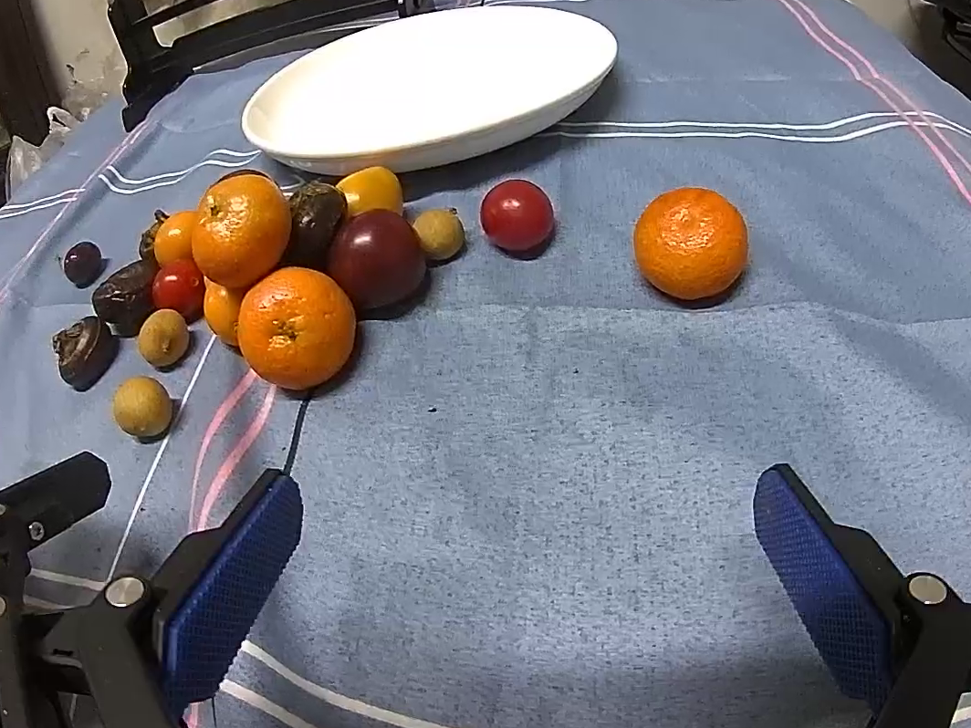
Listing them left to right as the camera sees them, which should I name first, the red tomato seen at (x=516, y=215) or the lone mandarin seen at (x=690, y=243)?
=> The red tomato.
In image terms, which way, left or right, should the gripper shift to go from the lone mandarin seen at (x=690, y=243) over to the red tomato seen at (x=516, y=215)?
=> Left.
